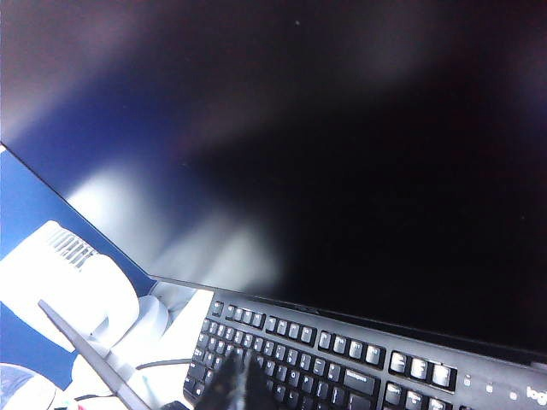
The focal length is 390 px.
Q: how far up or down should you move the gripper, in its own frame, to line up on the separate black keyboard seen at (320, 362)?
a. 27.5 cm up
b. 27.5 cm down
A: b
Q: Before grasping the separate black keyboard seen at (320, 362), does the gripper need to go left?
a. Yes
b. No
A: b
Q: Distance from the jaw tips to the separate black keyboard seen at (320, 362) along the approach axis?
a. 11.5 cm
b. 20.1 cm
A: b
